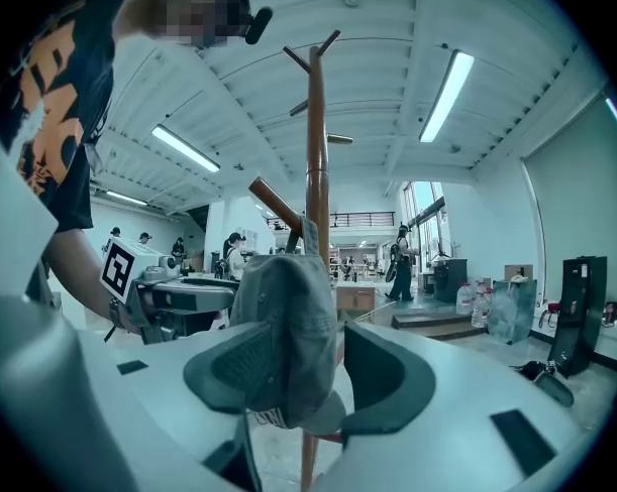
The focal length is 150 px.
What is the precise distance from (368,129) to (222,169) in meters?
2.757

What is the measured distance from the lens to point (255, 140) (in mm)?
1961

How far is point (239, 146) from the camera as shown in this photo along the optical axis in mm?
2132

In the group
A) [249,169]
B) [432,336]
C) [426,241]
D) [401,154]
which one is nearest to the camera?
[432,336]

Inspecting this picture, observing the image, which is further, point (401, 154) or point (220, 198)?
point (220, 198)

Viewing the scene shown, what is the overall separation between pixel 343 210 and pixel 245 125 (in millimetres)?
5302

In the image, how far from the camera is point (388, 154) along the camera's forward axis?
2.192 metres

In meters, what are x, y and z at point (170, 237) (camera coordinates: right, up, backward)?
(-4.878, 0.319, -4.307)

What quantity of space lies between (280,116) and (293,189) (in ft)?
5.564

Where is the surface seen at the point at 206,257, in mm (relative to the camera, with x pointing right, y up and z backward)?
(-2734, -305, -3653)

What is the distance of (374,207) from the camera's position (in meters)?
6.091

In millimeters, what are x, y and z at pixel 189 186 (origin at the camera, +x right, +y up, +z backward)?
(-3051, 1552, -3198)

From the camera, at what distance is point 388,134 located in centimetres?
179.6

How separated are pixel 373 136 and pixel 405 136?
0.432 metres

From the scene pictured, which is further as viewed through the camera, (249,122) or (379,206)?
(379,206)

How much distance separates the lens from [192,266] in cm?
354.5

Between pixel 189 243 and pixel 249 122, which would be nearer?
pixel 249 122

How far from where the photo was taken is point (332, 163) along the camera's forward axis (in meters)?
2.663

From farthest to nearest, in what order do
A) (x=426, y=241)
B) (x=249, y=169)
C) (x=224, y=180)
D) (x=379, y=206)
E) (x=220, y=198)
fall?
(x=379, y=206), (x=426, y=241), (x=220, y=198), (x=224, y=180), (x=249, y=169)

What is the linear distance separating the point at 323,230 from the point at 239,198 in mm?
4230

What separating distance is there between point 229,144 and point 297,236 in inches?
109.24

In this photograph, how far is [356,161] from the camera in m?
2.543

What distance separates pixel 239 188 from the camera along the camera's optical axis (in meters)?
3.399
